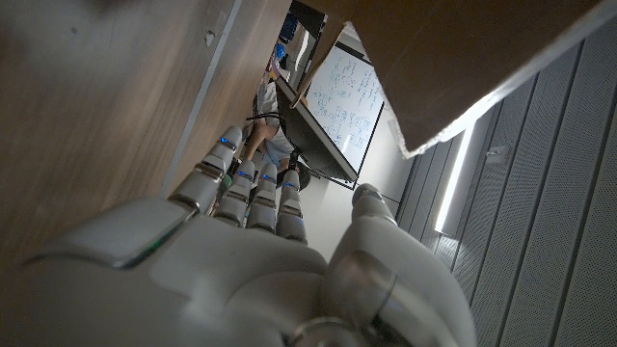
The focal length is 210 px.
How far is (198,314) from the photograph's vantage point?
0.049 m

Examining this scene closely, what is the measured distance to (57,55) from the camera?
0.353 feet

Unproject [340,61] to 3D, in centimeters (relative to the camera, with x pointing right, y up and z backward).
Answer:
(34.1, 101.8, -200.1)

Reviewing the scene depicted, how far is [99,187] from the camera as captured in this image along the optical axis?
6.40 inches

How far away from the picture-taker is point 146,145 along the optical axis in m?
0.197

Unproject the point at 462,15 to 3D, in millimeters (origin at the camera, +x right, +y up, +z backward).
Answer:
(64, 61, -87)

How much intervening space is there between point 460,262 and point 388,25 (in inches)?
71.65

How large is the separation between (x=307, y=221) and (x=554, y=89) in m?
1.935

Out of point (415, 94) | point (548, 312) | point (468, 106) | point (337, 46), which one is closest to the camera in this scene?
point (468, 106)

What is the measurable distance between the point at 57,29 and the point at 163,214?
0.115 metres

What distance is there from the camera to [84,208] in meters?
0.156

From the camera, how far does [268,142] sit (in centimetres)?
156.4

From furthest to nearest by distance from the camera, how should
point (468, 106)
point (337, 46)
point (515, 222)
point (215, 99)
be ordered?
point (337, 46), point (515, 222), point (215, 99), point (468, 106)

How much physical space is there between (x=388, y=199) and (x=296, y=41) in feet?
5.727

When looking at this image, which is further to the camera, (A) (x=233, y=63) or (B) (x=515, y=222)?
(B) (x=515, y=222)

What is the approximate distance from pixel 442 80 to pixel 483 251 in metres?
1.732

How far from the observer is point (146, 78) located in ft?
0.553

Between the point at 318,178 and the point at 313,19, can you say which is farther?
the point at 318,178

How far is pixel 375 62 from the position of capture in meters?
0.132

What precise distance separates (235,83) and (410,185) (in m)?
2.250

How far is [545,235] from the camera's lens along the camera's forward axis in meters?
1.109

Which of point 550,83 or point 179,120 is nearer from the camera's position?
point 179,120

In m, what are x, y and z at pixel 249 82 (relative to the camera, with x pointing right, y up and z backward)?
(-0.112, 0.182, -0.435)
